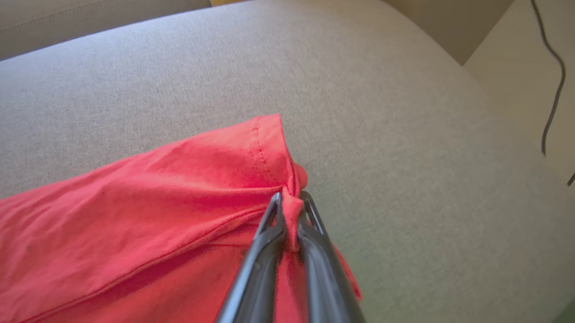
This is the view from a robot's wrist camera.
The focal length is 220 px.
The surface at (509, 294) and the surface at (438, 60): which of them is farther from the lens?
surface at (438, 60)
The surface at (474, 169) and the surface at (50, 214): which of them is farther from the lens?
surface at (474, 169)
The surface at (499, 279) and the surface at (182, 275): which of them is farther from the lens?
surface at (499, 279)
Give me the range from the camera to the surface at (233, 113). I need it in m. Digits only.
0.20
